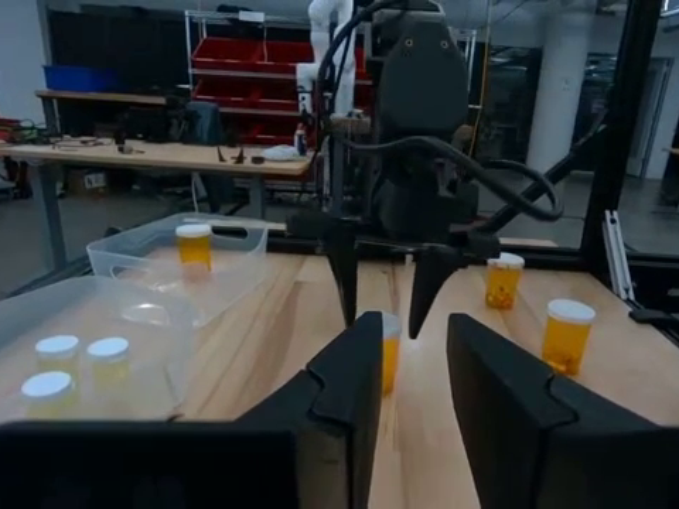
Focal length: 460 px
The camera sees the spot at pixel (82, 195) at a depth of 4656 millimetres.
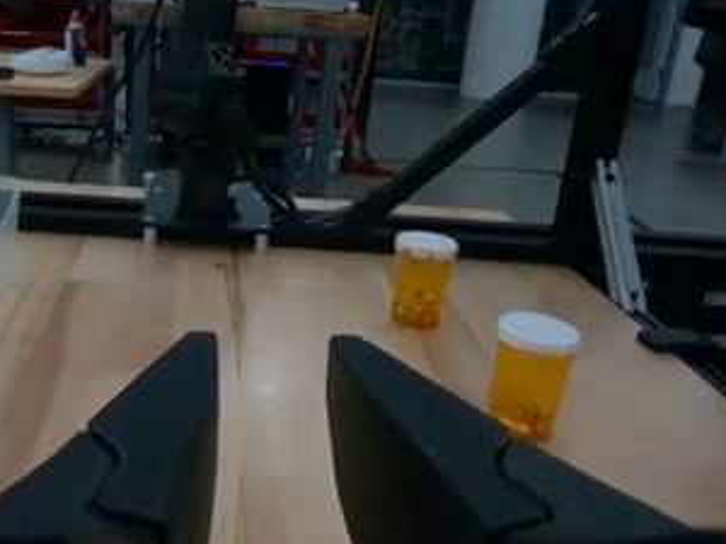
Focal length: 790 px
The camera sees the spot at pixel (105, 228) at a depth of 742 millimetres.
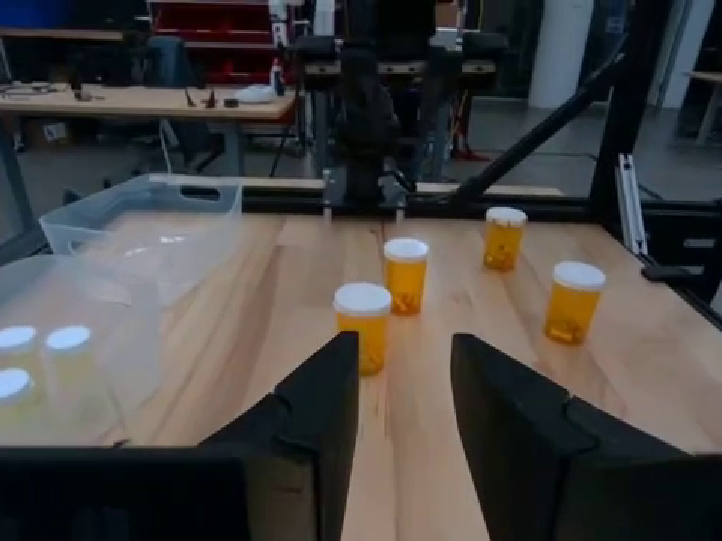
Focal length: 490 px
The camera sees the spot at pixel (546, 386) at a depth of 77 millimetres.
